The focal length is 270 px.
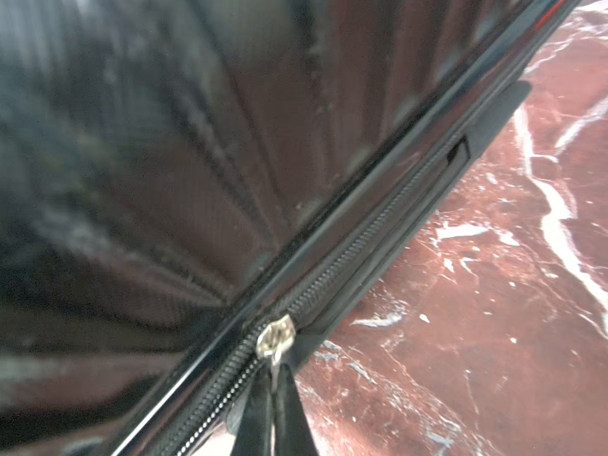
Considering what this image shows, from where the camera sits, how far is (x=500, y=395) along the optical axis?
17.5cm

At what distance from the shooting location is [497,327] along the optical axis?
18.9cm

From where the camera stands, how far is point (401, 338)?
0.192 meters

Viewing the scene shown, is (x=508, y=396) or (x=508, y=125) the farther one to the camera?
(x=508, y=125)

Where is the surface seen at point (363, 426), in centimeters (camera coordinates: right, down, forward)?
(3.6, 11.4, 17.5)

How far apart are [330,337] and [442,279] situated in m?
0.087

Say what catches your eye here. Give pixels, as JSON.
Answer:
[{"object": "silver slider", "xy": [275, 333]}]

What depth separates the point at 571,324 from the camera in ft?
0.609

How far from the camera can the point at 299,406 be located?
75mm

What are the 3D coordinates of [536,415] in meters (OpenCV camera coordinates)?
(0.128, 0.097, 0.170)

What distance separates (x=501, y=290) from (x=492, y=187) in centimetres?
7.5

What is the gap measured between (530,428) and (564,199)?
14.4 cm

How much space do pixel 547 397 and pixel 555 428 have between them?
1.4 cm

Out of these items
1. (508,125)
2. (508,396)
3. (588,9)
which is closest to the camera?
(508,396)

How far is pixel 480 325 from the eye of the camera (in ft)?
0.625

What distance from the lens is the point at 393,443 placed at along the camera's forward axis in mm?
170

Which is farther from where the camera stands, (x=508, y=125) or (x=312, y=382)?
(x=508, y=125)

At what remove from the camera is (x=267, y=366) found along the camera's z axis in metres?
0.089
